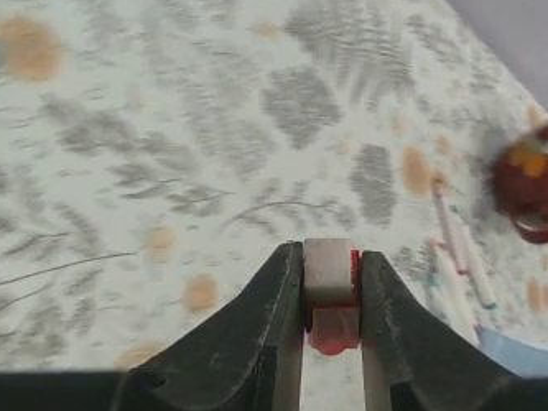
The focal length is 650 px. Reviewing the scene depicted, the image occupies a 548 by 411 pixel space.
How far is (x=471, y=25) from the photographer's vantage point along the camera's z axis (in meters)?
0.614

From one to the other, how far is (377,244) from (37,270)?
252 millimetres

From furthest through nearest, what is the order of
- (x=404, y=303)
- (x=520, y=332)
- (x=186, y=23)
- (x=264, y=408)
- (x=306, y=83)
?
(x=520, y=332)
(x=306, y=83)
(x=186, y=23)
(x=404, y=303)
(x=264, y=408)

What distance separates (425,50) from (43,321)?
0.389 meters

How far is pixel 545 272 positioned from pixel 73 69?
0.578 m

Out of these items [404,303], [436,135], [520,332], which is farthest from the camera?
[520,332]

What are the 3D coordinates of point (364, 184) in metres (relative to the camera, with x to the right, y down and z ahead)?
(0.065, -0.015, 0.455)

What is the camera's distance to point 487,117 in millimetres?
625

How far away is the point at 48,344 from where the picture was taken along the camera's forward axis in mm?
278

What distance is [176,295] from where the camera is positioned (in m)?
0.328

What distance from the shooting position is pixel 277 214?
0.387 m

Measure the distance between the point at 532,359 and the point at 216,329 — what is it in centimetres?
60.1

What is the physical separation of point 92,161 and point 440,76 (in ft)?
1.165

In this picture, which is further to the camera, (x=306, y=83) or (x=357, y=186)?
(x=357, y=186)

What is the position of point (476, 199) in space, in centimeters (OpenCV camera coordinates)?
(18.9, -0.5, 58.8)

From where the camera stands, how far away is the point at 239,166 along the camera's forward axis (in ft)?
1.204

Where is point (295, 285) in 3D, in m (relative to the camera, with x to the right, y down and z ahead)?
(0.004, 0.015, 0.120)

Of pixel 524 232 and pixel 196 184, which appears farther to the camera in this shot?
pixel 524 232

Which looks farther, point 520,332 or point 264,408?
point 520,332

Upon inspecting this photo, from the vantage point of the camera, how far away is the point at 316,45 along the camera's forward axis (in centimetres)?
43.0

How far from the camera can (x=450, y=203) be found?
54.0cm

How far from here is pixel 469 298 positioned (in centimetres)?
55.8

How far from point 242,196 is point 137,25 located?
0.351 feet
